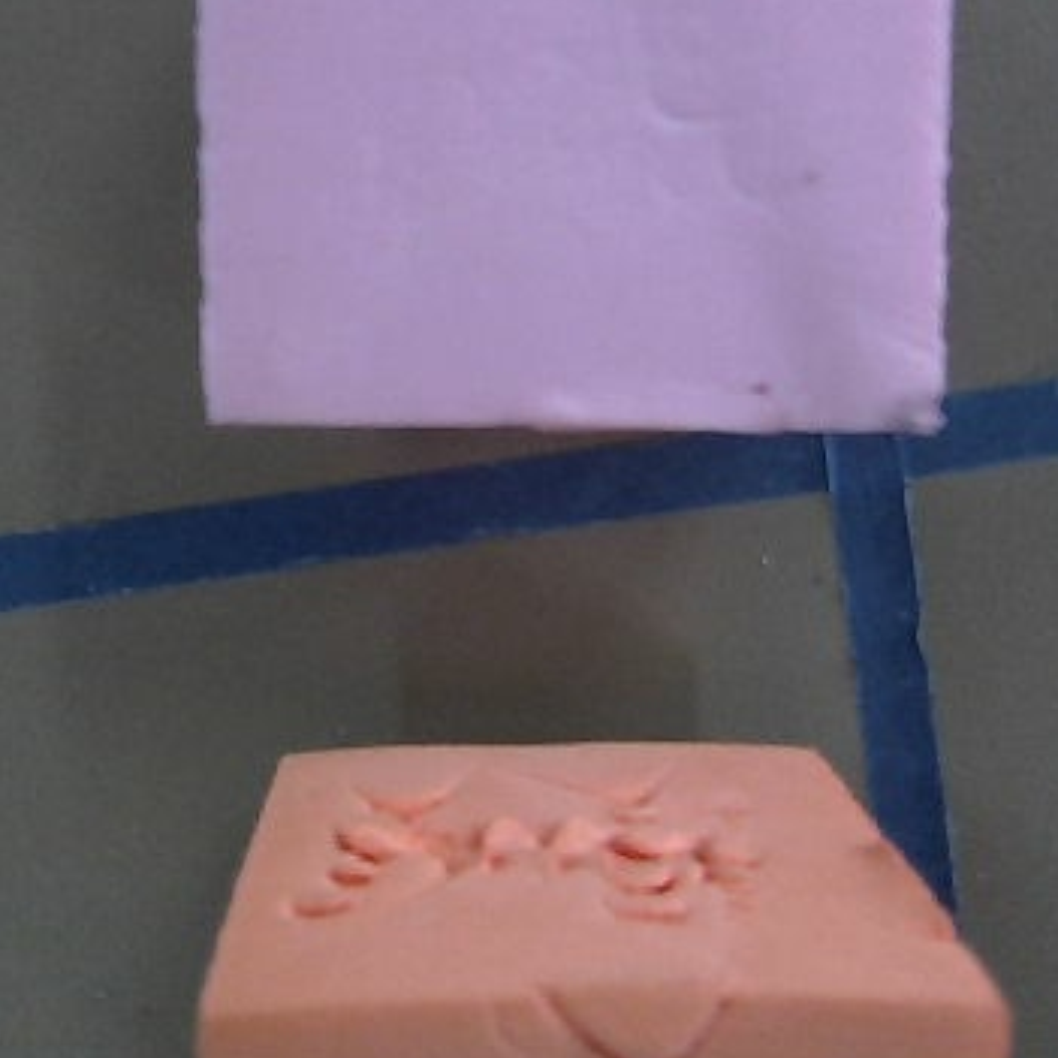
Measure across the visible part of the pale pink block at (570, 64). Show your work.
Actual span: about 6.2 cm
Endpoints: (197, 64), (950, 64)
Span in the image = 950 - 197 = 753 px
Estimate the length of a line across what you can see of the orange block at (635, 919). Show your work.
Actual span: about 6.1 cm
Endpoints: (227, 919), (950, 919)
Span in the image = 950 - 227 = 723 px
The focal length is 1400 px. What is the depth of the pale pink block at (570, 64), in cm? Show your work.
Depth = focal length * actual span / span in the image = 1400 * 6.2 / 753 = 11.5 cm
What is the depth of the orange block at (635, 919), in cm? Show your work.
Depth = focal length * actual span / span in the image = 1400 * 6.1 / 723 = 11.8 cm
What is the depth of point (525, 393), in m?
0.12
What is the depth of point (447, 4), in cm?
11.5
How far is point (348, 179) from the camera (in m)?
0.12
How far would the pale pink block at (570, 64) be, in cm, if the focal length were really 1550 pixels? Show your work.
Depth = focal length * actual span / span in the image = 1550 * 6.2 / 753 = 12.8 cm
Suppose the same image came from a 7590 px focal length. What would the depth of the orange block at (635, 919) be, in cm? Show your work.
Depth = focal length * actual span / span in the image = 7590 * 6.1 / 723 = 64.0 cm
